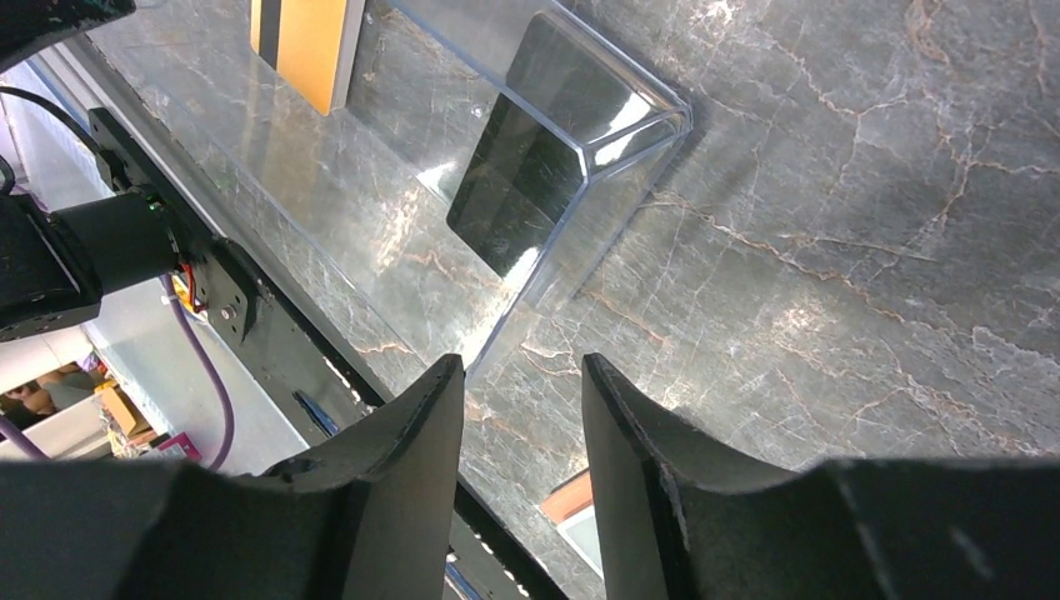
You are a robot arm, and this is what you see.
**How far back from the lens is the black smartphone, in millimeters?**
Close to 197 millimeters.

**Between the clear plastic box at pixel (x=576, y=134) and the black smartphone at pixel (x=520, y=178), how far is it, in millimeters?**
29 millimeters

